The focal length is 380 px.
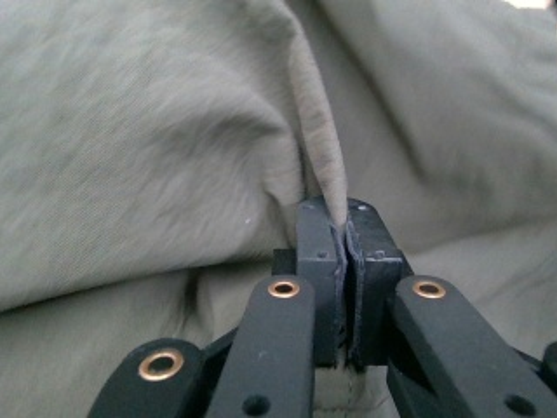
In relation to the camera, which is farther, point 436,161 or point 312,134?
point 436,161

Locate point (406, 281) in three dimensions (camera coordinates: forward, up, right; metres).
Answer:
(0.074, -0.014, 0.026)

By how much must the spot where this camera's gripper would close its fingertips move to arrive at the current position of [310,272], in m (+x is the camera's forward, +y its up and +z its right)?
(-0.032, -0.007, -0.010)

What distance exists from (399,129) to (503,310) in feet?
0.262

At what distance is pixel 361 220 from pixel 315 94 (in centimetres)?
4.8

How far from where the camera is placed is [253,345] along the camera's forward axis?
59 millimetres

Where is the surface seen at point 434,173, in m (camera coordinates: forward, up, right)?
(0.152, 0.015, 0.064)

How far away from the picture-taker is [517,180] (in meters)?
0.158

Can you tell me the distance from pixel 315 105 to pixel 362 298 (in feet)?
0.219

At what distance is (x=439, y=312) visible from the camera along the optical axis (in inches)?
2.56

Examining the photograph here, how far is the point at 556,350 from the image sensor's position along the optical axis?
5.7 centimetres

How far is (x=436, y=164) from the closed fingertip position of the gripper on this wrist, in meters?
0.067

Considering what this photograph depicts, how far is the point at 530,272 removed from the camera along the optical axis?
14.3cm

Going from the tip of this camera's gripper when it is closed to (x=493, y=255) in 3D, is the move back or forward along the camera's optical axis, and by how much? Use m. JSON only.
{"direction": "forward", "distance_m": 0.032}

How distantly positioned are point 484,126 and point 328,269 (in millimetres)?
123

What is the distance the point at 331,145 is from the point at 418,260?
2.20 inches

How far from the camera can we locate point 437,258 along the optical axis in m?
0.138

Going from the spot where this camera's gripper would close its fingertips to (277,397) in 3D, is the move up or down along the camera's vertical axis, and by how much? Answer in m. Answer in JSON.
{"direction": "down", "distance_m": 0.018}

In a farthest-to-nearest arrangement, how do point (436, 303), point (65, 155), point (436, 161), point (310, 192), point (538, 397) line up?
1. point (436, 161)
2. point (310, 192)
3. point (65, 155)
4. point (436, 303)
5. point (538, 397)

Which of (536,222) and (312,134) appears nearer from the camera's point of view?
(312,134)

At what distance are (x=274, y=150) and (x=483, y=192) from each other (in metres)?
0.094

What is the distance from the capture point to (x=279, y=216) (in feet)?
0.402

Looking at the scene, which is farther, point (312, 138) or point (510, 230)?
point (510, 230)

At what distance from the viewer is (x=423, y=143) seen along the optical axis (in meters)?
0.151

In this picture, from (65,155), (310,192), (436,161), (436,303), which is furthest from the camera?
(436,161)

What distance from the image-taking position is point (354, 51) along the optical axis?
0.158m

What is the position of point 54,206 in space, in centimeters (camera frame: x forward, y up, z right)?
(9.7, 0.1, -5.6)
